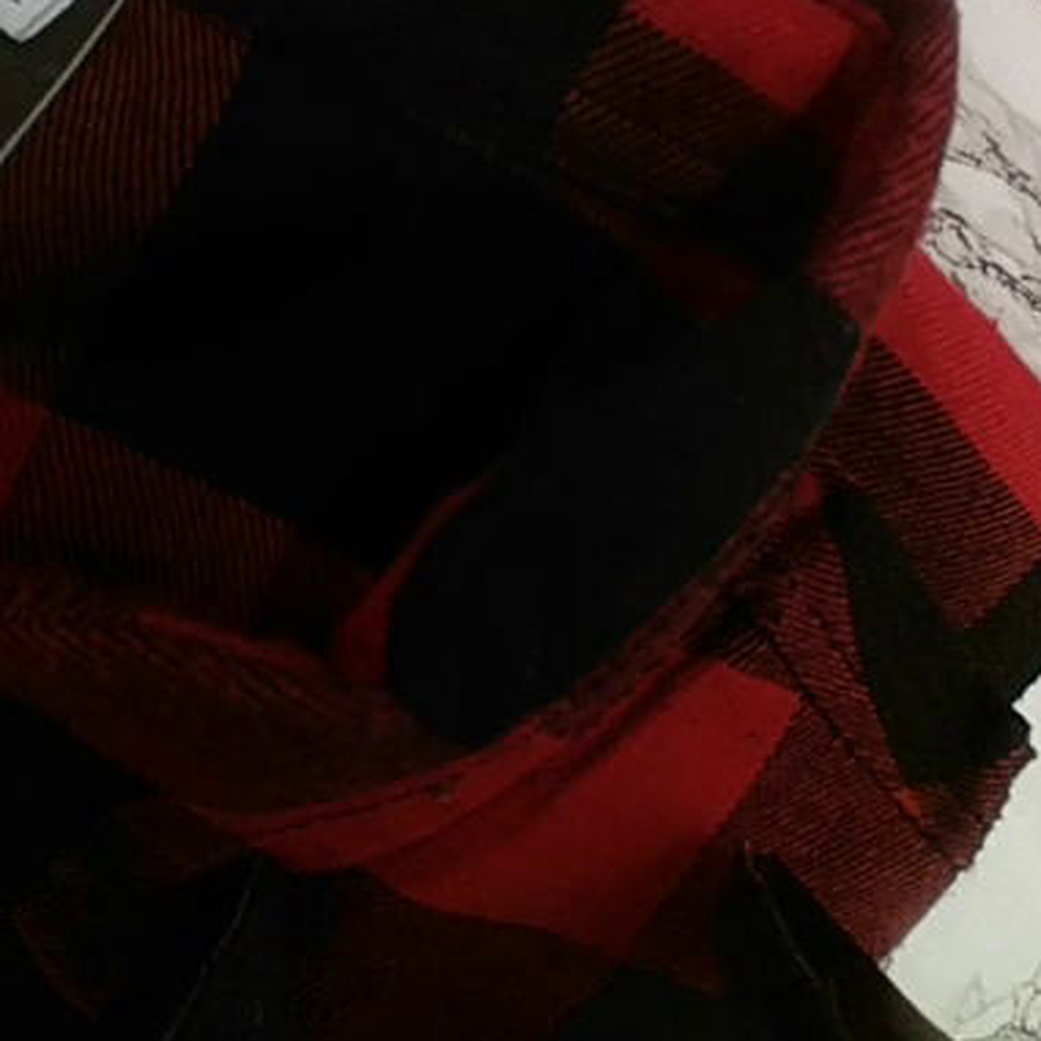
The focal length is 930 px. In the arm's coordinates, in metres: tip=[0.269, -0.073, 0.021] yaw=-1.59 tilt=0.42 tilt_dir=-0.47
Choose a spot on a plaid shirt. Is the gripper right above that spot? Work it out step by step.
Plaid shirt: at (436, 464)
Where the gripper would land: (508, 907)
Gap right in the picture ≈ -0.006 m
Gap up in the picture ≈ 0.049 m
Picture right, in the arm's axes = (cos(yaw), sin(yaw)) = (cos(-1.59), sin(-1.59)) = (-0.019, -1.000)
Picture up, in the arm's axes = (-sin(yaw), cos(yaw)) = (1.000, -0.019)
Move = gap right · picture right + gap up · picture up = -0.006 · (-0.019, -1.000) + 0.049 · (1.000, -0.019) = (0.049, 0.005) m
Target = tip + move = (0.269, -0.073) + (0.049, 0.005) = (0.318, -0.068) m
Distance to move = √(0.049² + 0.005²) = 0.049 m
Lined up (within 0.02 m)? 0.049 ≥ 0.02, so no
